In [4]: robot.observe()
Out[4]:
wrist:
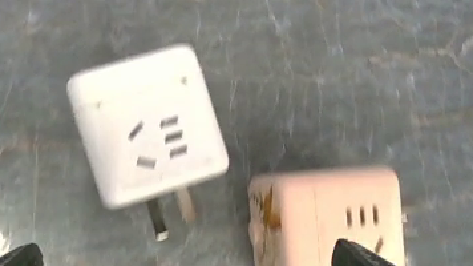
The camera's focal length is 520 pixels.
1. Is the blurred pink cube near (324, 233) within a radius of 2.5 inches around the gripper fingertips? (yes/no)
No
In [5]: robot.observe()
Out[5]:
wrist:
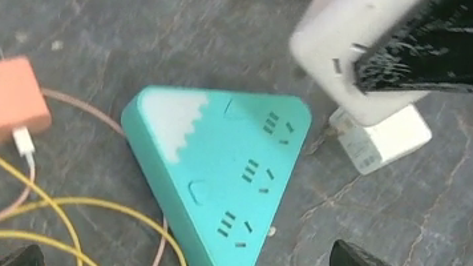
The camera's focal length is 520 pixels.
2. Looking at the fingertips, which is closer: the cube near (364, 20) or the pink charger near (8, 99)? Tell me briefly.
That's the cube.
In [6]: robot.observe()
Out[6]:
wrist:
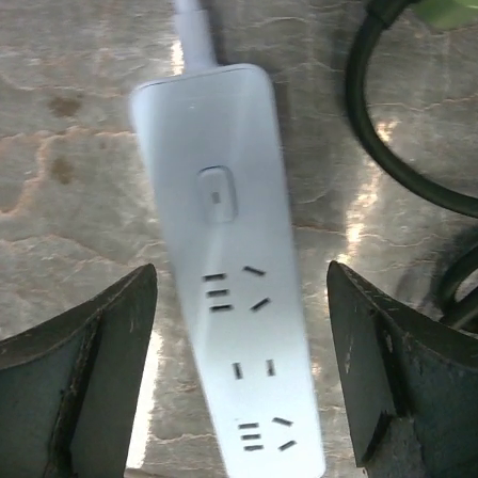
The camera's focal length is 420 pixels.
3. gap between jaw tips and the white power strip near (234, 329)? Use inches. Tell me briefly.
About 0.8 inches straight-line.
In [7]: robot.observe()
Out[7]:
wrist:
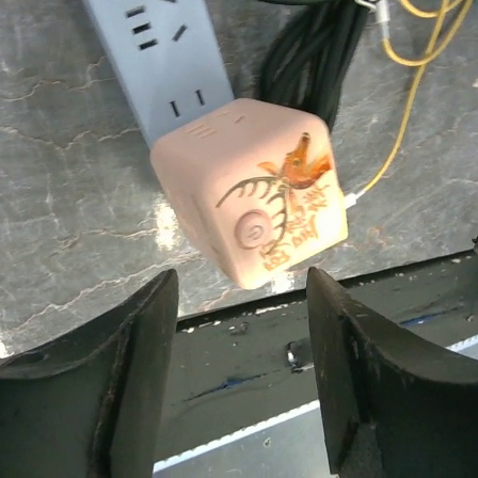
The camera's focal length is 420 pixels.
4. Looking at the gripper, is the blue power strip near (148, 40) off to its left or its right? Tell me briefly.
Going by the photo, left.
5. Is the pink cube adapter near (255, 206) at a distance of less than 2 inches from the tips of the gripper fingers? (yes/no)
Yes
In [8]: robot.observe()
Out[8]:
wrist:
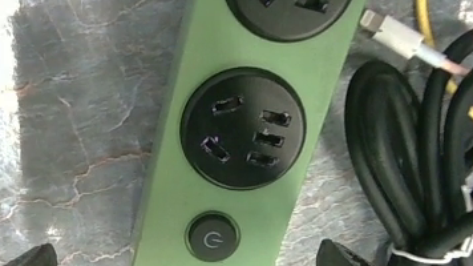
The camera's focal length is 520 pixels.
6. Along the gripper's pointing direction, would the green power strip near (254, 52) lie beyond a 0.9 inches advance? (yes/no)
Yes
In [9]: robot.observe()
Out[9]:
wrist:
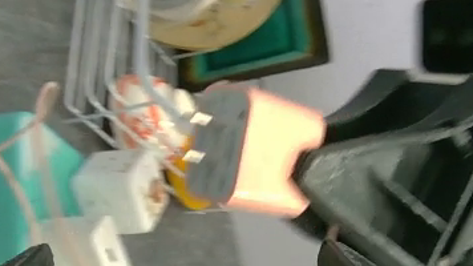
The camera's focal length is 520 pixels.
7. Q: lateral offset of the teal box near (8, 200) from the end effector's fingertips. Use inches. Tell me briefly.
5.0 inches left, approximately.
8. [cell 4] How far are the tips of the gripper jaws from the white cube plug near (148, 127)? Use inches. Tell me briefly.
My estimate: 3.3 inches.
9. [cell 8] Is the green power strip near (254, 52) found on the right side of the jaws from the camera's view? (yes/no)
Yes
